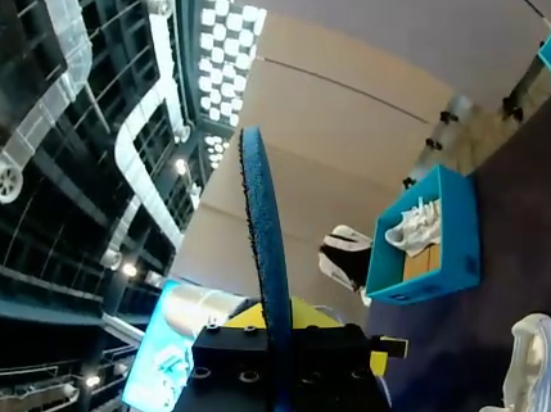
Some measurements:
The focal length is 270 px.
<question>Find the depth of pixel [82, 198]. Report lengths in metres.</question>
<answer>4.43</answer>
<question>Is it pixel [299, 238] or pixel [215, 35] that's farther from the camera?</question>
<answer>pixel [215, 35]</answer>
<question>Between pixel [89, 293] and pixel [230, 197], which is further from where the shot was taken?</question>
<answer>pixel [89, 293]</answer>
